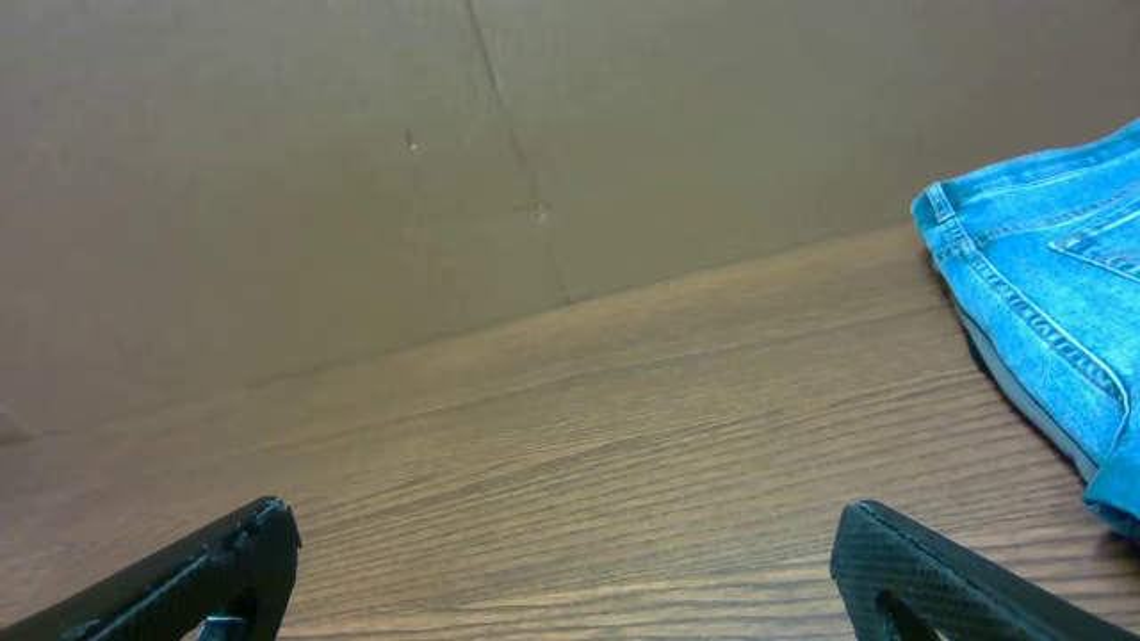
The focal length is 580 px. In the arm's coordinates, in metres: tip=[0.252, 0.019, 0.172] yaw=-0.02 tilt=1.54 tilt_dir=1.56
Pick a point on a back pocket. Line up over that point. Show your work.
Back pocket: at (1101, 243)
Where the gripper would land: below the picture
Gap right in the picture ≈ 0.310 m
Gap up in the picture ≈ 0.279 m
Picture right, in the arm's axes = (cos(yaw), sin(yaw)) = (cos(-0.02), sin(-0.02)) = (1.000, -0.020)
Picture up, in the arm's axes = (-sin(yaw), cos(yaw)) = (0.020, 1.000)
Move = gap right × picture right + gap up × picture up = 0.310 × (1.000, -0.020) + 0.279 × (0.020, 1.000) = (0.316, 0.273) m
Target = tip + move = (0.252, 0.019) + (0.316, 0.273) = (0.568, 0.292) m
Distance to move = √(0.316² + 0.273²) = 0.418 m
Lined up before the move (within 0.02 m)? 0.418 ≥ 0.02, so no
